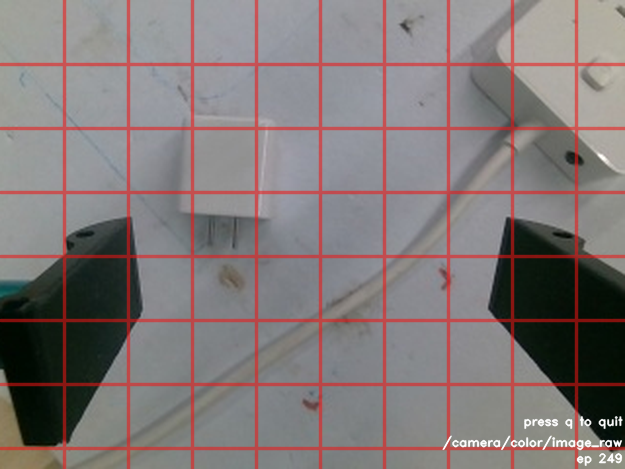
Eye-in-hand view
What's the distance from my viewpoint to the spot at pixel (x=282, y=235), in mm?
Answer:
227
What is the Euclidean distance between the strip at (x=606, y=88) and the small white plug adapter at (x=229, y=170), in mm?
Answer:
177
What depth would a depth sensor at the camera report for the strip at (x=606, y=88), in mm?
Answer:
203
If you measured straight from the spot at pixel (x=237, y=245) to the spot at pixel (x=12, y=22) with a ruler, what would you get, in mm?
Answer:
188
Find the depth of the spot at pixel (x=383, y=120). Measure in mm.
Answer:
231
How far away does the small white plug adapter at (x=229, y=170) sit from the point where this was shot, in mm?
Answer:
203
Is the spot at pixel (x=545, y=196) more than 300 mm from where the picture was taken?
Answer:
no
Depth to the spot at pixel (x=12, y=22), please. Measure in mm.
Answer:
231
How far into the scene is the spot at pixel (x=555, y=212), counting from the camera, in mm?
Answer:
230
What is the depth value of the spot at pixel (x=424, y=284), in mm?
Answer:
227
